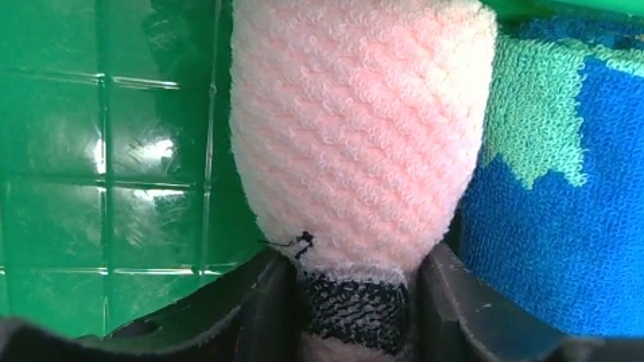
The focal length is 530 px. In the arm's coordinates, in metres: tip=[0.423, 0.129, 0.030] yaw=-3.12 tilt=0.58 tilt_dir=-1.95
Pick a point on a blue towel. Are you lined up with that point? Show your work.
Blue towel: at (575, 209)
Going straight down, the gripper lands at: (362, 234)
Offset right in the image: about 0.042 m
Offset up in the image: about 0.019 m
Image right, in the arm's axes = (cos(yaw), sin(yaw)) = (cos(-3.12), sin(-3.12)) = (-1.000, -0.022)
Image up, in the arm's axes = (-sin(yaw), cos(yaw)) = (0.022, -1.000)
Move = offset right * image right + offset up * image up = 0.042 * (-1.000, -0.022) + 0.019 * (0.022, -1.000) = (-0.042, -0.020) m
Goal = tip + move = (0.423, 0.129) + (-0.042, -0.020) = (0.381, 0.109) m
Distance to move = sqrt((-0.042)^2 + (-0.020)^2) = 0.047 m
Lined up (within 0.02 m)? 0.047 >= 0.02, so no
